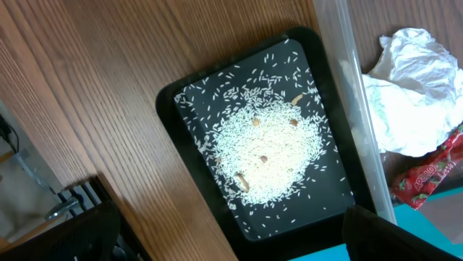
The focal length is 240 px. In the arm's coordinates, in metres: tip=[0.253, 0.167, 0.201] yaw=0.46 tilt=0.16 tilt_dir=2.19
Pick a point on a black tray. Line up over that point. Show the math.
Black tray: pixel (322, 209)
Spot straight below the gripper: (236, 109)
Error right in the picture ≈ 0.124 m
Error up in the picture ≈ -0.141 m
Picture right, in the arm's axes = (cos(yaw), sin(yaw)) = (cos(0.46), sin(0.46)) = (0.896, 0.444)
Picture up, in the arm's axes = (-sin(yaw), cos(yaw)) = (-0.444, 0.896)
Move = error right * picture right + error up * picture up = 0.124 * (0.896, 0.444) + (-0.141) * (-0.444, 0.896) = (0.174, -0.071) m
Goal = tip + move = (0.253, 0.167) + (0.174, -0.071) = (0.427, 0.096) m
Length of the move = sqrt(0.174^2 + (-0.071)^2) = 0.188 m
Lined up already (within 0.02 m)? 0.188 >= 0.02, so no
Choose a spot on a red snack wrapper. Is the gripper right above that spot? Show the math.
Red snack wrapper: pixel (415, 184)
Spot straight below the gripper: (236, 109)
Error right in the picture ≈ 0.210 m
Error up in the picture ≈ -0.075 m
Picture right, in the arm's axes = (cos(yaw), sin(yaw)) = (cos(0.46), sin(0.46)) = (0.896, 0.444)
Picture up, in the arm's axes = (-sin(yaw), cos(yaw)) = (-0.444, 0.896)
Move = error right * picture right + error up * picture up = 0.210 * (0.896, 0.444) + (-0.075) * (-0.444, 0.896) = (0.221, 0.026) m
Goal = tip + move = (0.253, 0.167) + (0.221, 0.026) = (0.474, 0.193) m
Length of the move = sqrt(0.221^2 + 0.026^2) = 0.223 m
Lined up (within 0.02 m)? 0.223 >= 0.02, so no
